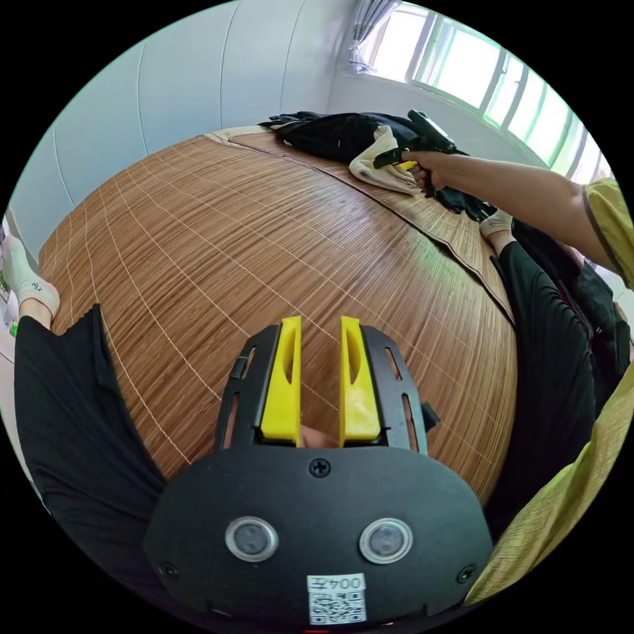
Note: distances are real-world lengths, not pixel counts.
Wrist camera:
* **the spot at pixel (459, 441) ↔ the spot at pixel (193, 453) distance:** 30 centimeters.
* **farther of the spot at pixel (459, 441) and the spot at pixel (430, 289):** The spot at pixel (430, 289).
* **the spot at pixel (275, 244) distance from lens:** 23 centimeters.
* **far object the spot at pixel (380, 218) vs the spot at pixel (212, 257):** The spot at pixel (380, 218).
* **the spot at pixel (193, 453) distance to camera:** 12 centimeters.
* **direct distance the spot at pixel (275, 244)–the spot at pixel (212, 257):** 8 centimeters.
